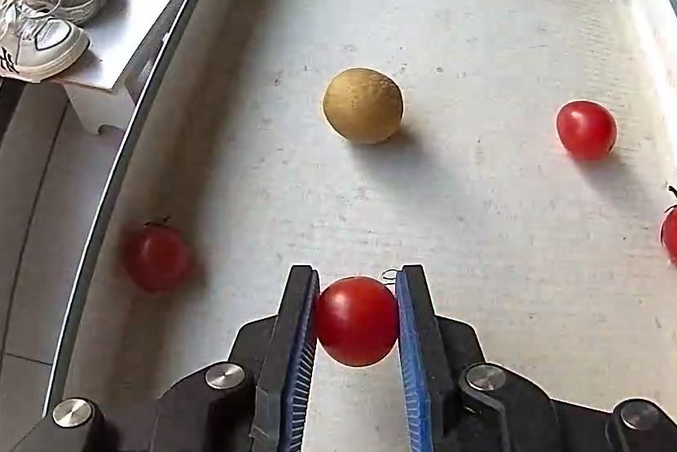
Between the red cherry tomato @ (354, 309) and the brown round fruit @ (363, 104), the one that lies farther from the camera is the brown round fruit.
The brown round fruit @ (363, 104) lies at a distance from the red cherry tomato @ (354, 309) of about 7.3 centimetres.
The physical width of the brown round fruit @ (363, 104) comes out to 2.6 centimetres.
